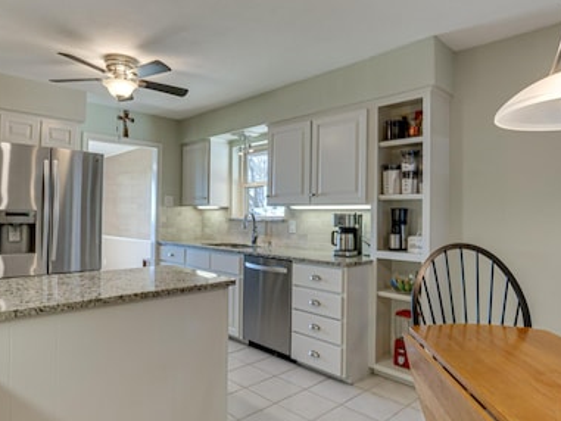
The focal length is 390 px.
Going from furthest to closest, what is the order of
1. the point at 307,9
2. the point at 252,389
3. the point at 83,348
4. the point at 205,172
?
the point at 205,172 > the point at 252,389 > the point at 307,9 > the point at 83,348

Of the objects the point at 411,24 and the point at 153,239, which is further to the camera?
the point at 153,239

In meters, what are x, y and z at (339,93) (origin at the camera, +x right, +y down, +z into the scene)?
(0.49, -0.99, 3.34)

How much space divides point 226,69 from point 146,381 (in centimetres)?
258

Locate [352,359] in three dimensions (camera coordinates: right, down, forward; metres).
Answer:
(0.54, 1.14, 3.04)

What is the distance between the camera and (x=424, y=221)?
2.88 metres

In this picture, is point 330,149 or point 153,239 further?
point 153,239

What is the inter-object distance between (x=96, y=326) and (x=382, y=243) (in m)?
2.30

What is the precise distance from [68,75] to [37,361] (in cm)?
289

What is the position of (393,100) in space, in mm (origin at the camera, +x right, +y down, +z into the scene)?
(859, -841, 3040)

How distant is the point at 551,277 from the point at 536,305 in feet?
0.71

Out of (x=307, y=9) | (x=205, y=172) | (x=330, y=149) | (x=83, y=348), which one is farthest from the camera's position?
(x=205, y=172)

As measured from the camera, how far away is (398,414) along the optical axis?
2.58 meters

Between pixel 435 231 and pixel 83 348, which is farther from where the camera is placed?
pixel 435 231

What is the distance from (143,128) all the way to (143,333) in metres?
3.63

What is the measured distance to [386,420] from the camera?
2.50 meters

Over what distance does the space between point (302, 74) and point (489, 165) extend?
1684 mm

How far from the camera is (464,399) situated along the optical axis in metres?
1.16

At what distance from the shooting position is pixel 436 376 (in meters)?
1.37

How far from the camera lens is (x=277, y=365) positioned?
3330 millimetres

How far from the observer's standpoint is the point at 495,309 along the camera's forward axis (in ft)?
9.37

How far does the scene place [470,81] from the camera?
119 inches

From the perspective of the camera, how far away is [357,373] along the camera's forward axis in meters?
3.07
